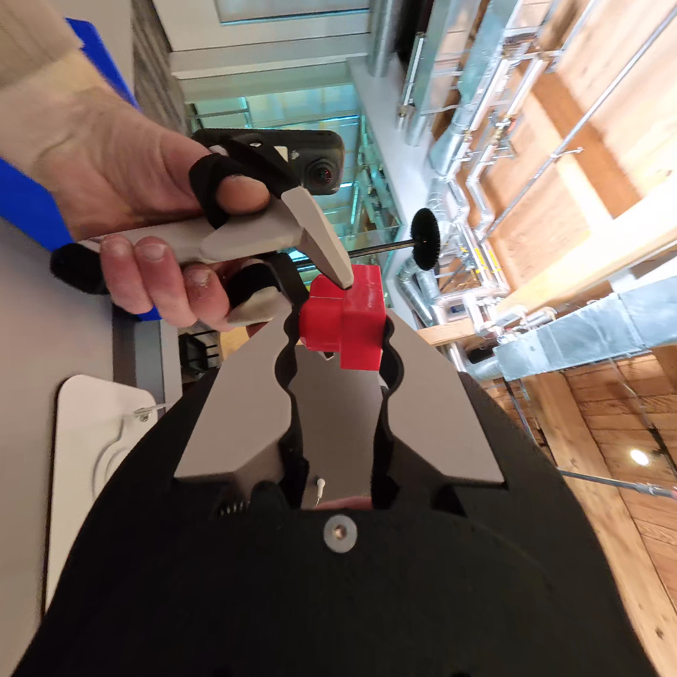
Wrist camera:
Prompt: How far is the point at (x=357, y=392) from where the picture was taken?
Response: 48.4cm

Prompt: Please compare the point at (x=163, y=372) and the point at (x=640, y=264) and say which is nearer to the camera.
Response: the point at (x=163, y=372)

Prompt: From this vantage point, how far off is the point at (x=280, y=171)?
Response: 13.8cm

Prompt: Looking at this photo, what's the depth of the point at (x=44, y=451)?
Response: 25.3cm

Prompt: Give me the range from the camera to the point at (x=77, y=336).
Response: 31.8cm

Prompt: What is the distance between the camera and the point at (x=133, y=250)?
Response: 14.9cm

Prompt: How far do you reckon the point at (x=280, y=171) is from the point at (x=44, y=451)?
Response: 31.8cm

